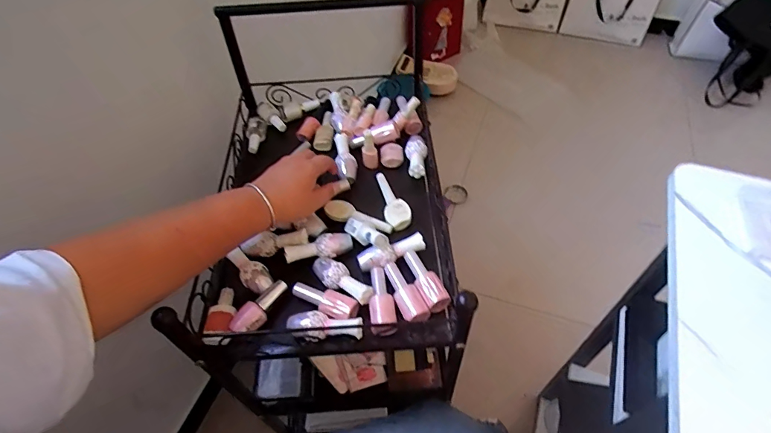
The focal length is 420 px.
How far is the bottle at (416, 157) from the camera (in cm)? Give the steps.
Endpoints: (416, 135), (416, 179)
Real size ≈ 7.0 cm
Apparent size = 179 - 135 = 44 px
Distance from the camera = focal length × real size / apparent size = 420 × 7.0 / 44 = 66.8 cm
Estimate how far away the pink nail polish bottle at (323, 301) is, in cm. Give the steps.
Endpoints: (292, 288), (357, 313)
Real size ≈ 8.7 cm
Apparent size = √((357 - 292)² + (313 - 288)²) = 70 px
Distance from the camera = focal length × real size / apparent size = 420 × 8.7 / 70 = 52.2 cm
